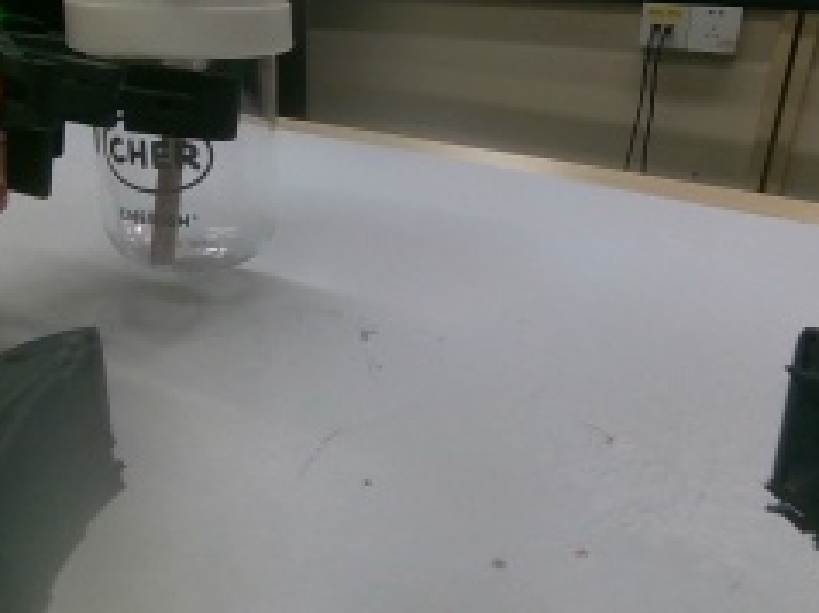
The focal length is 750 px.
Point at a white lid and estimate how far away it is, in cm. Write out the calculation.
Location: (173, 8)
Endpoints: (67, 5), (287, 5)
Size in the image = 287 - 67 = 220 px
Actual size ≈ 7.7 cm
Distance from the camera = focal length · actual size / size in the image = 750 · 7.7 / 220 = 26.2 cm
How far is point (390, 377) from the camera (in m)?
0.269
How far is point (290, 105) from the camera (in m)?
1.475
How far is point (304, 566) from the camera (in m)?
0.191
